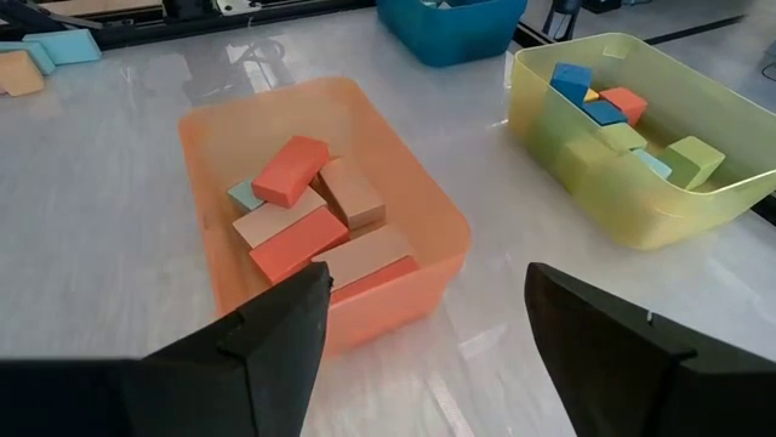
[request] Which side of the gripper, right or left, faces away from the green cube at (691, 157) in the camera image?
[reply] Left.
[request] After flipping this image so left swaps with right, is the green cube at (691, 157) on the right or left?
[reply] Left.
